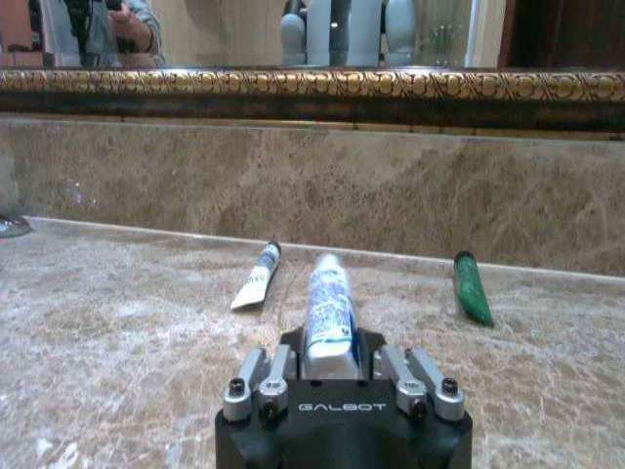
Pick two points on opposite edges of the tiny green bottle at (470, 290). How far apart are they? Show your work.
Actual size ≈ 3.0 cm
Edges: (455, 295), (483, 287)
Size in pixels = √((483 - 455)² + (295 - 287)²) = 29 px
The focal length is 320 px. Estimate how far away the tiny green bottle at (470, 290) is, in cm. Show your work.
Depth = focal length · actual size / size in pixels = 320 · 3.0 / 29 = 33.1 cm
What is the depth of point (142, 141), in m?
0.470
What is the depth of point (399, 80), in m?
0.381
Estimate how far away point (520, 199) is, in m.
0.394
